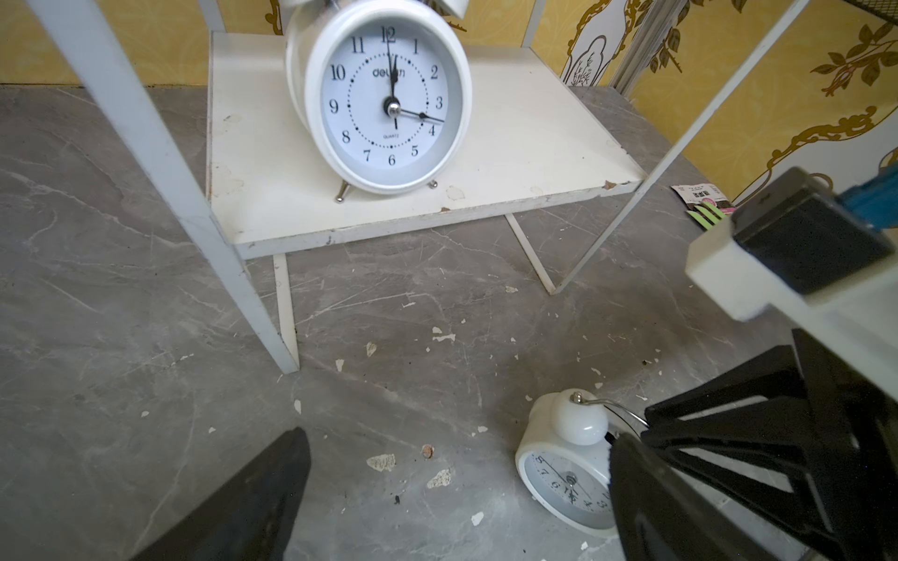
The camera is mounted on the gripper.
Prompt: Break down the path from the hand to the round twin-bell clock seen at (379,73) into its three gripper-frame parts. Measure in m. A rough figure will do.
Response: left: 0.03 / up: 0.10 / forward: 0.09

